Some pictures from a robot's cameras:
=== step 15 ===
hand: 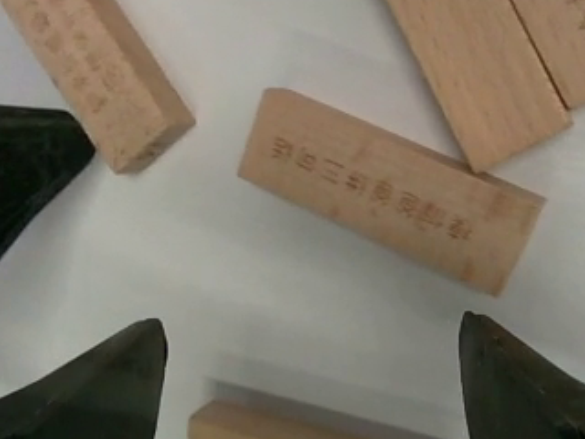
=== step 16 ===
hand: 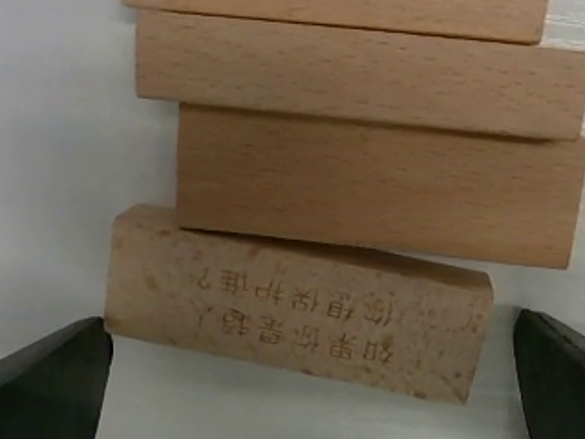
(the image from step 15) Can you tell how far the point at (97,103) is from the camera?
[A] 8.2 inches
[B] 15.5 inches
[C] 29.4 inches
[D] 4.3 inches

[A]

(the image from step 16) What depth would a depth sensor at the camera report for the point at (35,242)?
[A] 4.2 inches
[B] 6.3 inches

[B]

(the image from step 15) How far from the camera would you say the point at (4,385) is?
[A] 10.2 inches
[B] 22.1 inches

[A]

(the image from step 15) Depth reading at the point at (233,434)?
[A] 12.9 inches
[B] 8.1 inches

[B]

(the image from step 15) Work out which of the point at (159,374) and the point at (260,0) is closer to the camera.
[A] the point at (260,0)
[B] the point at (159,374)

[B]

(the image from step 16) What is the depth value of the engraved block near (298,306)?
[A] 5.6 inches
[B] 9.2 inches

[A]

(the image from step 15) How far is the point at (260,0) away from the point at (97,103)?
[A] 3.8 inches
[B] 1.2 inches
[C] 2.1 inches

[C]

